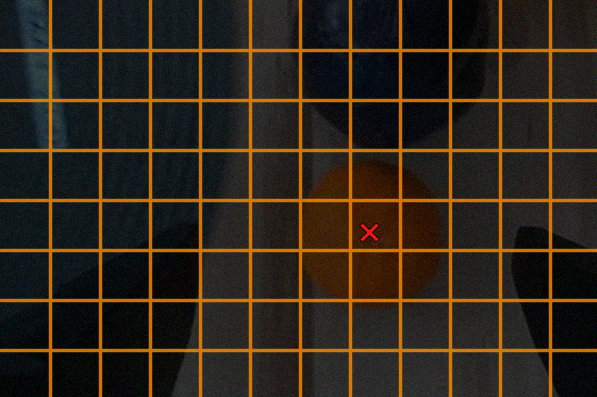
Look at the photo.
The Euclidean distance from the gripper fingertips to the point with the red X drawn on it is 4.5 centimeters.
